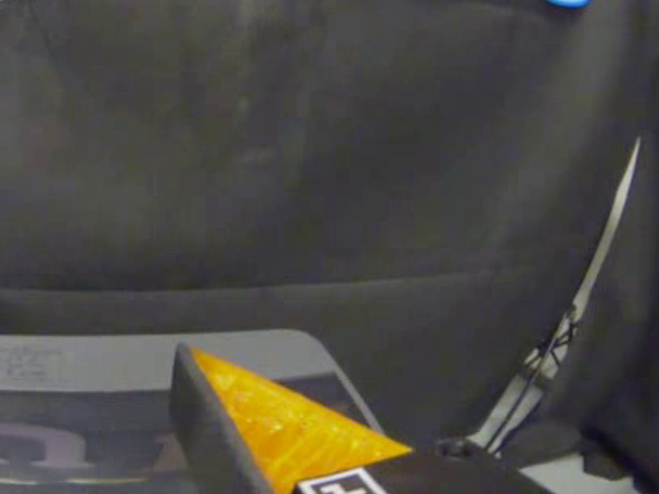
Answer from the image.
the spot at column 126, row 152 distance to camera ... 45.0 cm
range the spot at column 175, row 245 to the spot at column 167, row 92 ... 17.5 cm
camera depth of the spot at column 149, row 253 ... 51.0 cm
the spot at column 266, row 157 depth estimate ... 50.9 cm
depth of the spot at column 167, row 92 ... 43.6 cm
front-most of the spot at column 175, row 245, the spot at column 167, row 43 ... The spot at column 167, row 43
